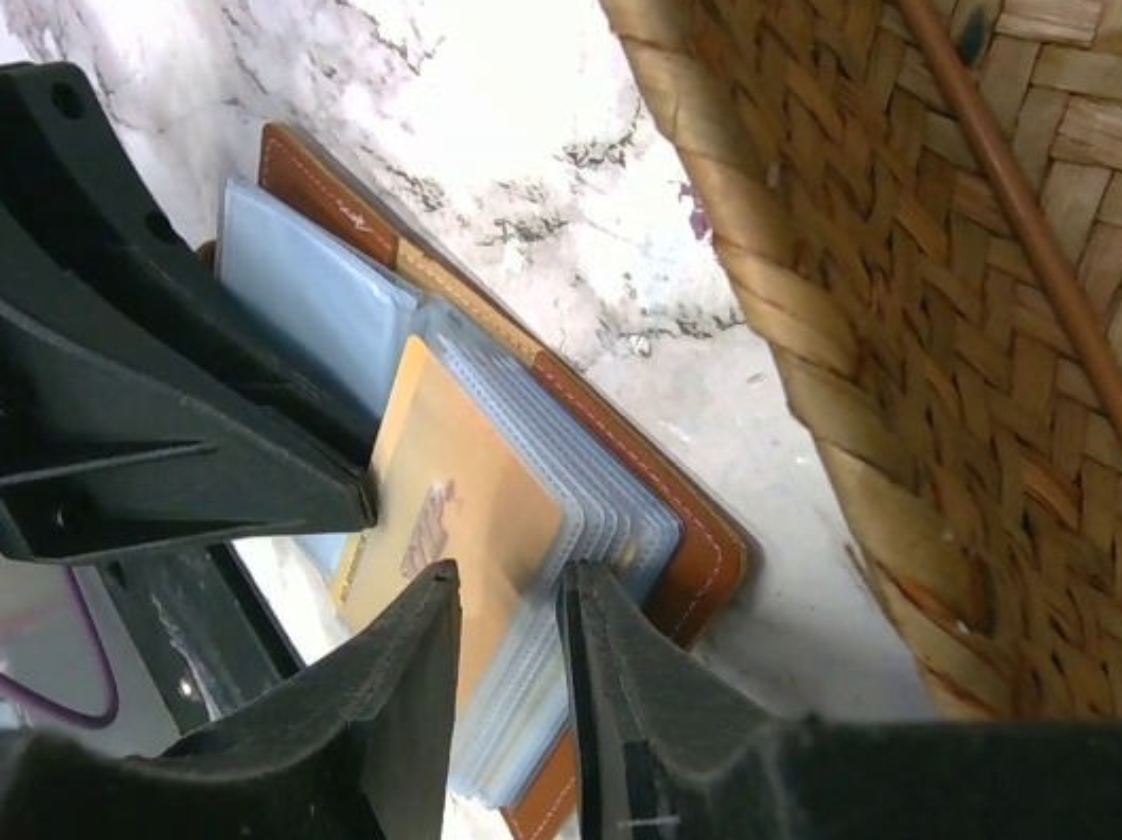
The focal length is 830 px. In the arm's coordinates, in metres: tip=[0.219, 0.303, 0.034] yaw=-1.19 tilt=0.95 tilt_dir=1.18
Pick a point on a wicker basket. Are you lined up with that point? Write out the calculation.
Wicker basket: pixel (893, 329)
Spot straight below the gripper: (538, 573)
Offset right in the picture ≈ 0.073 m
Offset up in the picture ≈ 0.050 m
Picture right, in the arm's axes = (cos(yaw), sin(yaw)) = (cos(-1.19), sin(-1.19)) = (0.372, -0.928)
Picture up, in the arm's axes = (-sin(yaw), cos(yaw)) = (0.928, 0.372)
Move = offset right * picture right + offset up * picture up = 0.073 * (0.372, -0.928) + 0.050 * (0.928, 0.372) = (0.074, -0.049) m
Goal = tip + move = (0.219, 0.303) + (0.074, -0.049) = (0.293, 0.254) m
Length of the move = sqrt(0.074^2 + (-0.049)^2) = 0.089 m
Lined up (within 0.02 m)? 0.089 >= 0.02, so no
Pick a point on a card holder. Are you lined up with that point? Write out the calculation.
Card holder: pixel (705, 571)
Spot straight below the gripper: (538, 573)
Offset right in the picture ≈ 0.029 m
Offset up in the picture ≈ 0.005 m
Picture right, in the arm's axes = (cos(yaw), sin(yaw)) = (cos(-1.19), sin(-1.19)) = (0.372, -0.928)
Picture up, in the arm's axes = (-sin(yaw), cos(yaw)) = (0.928, 0.372)
Move = offset right * picture right + offset up * picture up = 0.029 * (0.372, -0.928) + 0.005 * (0.928, 0.372) = (0.015, -0.025) m
Goal = tip + move = (0.219, 0.303) + (0.015, -0.025) = (0.234, 0.278) m
Length of the move = sqrt(0.015^2 + (-0.025)^2) = 0.029 m
Lined up (within 0.02 m)? 0.029 >= 0.02, so no
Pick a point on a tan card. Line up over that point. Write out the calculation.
Tan card: pixel (461, 499)
Spot straight below the gripper: (538, 573)
Offset right in the picture ≈ -0.023 m
Offset up in the picture ≈ 0.010 m
Picture right, in the arm's axes = (cos(yaw), sin(yaw)) = (cos(-1.19), sin(-1.19)) = (0.372, -0.928)
Picture up, in the arm's axes = (-sin(yaw), cos(yaw)) = (0.928, 0.372)
Move = offset right * picture right + offset up * picture up = -0.023 * (0.372, -0.928) + 0.010 * (0.928, 0.372) = (0.001, 0.025) m
Goal = tip + move = (0.219, 0.303) + (0.001, 0.025) = (0.220, 0.328) m
Length of the move = sqrt(0.001^2 + 0.025^2) = 0.025 m
Lined up already (within 0.02 m)? 0.025 >= 0.02, so no
